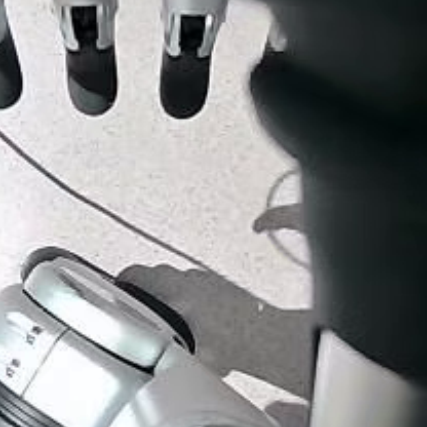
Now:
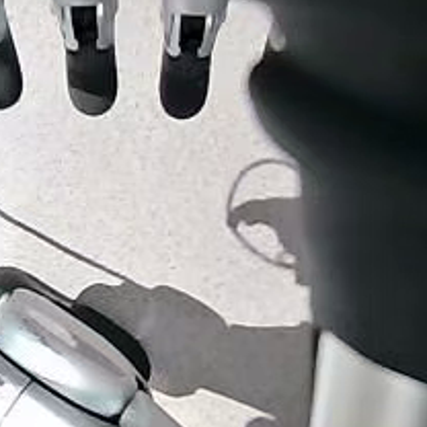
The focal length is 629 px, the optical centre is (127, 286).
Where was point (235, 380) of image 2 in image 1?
[278, 352]
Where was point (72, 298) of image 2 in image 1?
[114, 275]
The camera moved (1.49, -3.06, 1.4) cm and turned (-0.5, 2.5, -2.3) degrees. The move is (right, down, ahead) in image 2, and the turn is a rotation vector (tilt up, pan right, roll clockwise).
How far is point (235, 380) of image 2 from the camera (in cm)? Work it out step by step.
In image 1: (278, 352)
Lens distortion: small
Without the rotation = (278, 352) rotated by (0.5, -2.5, 2.3) degrees = (247, 351)
Parallax in y = 351 - 380 = -29 px
Pixels from centre = 351 - 286 = 65 px
Depth = (focal length × move down - pixels from centre × move ahead) / parallax = (629 × (-3.06) - 65 × 1.4) / (-29) = (-1924.74 - 91) / (-29) = -2015.74 / (-29) = 69.5 cm
